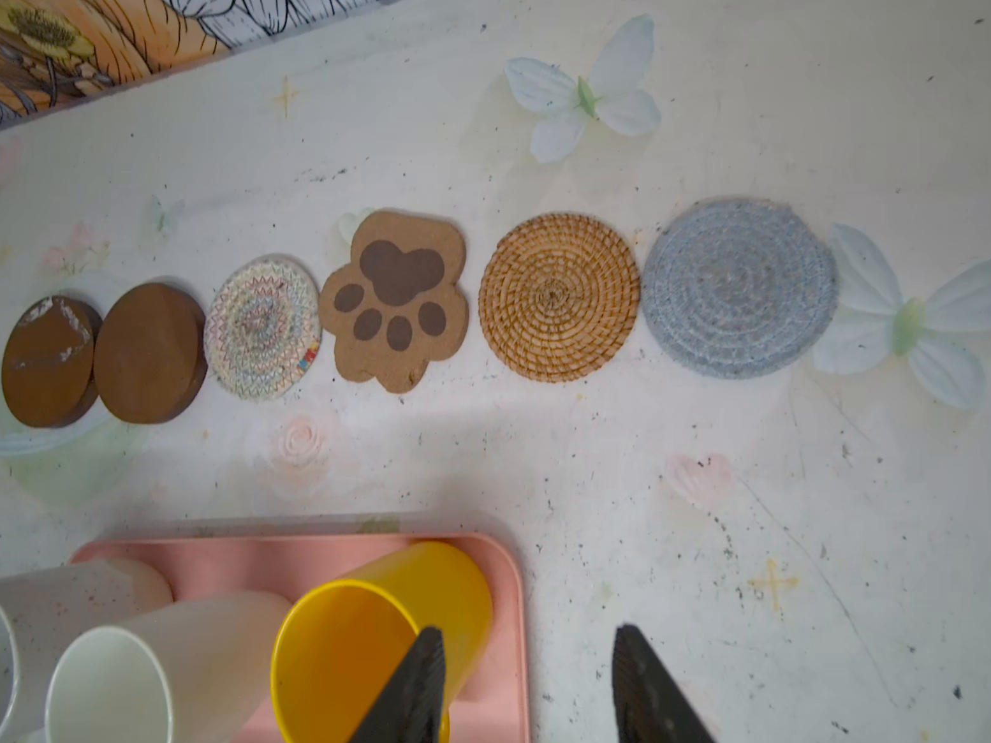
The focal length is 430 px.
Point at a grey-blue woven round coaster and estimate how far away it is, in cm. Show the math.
Pixel: (741, 272)
Endpoints: (672, 222), (799, 354)
Size in pixels = √((799 - 672)² + (354 - 222)²) = 183 px
Physical size ≈ 10.6 cm
Depth = focal length · physical size / size in pixels = 430 · 10.6 / 183 = 24.9 cm
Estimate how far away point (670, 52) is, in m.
0.29
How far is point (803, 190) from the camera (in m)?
0.26
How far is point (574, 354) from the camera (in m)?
0.28
